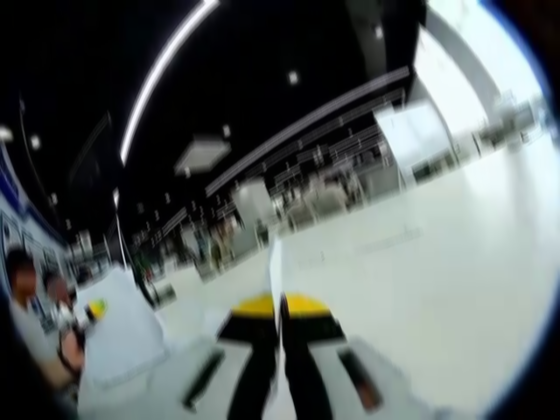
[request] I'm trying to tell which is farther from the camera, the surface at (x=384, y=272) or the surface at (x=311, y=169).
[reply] the surface at (x=311, y=169)
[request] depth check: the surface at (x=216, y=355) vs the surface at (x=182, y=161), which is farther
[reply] the surface at (x=182, y=161)
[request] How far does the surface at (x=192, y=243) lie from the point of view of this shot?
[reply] approx. 4.91 metres
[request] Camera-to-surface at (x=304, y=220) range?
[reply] approx. 3.63 metres
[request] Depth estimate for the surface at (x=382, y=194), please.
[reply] approx. 1.00 metres
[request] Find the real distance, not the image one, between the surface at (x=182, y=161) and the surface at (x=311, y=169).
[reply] approx. 2.35 metres
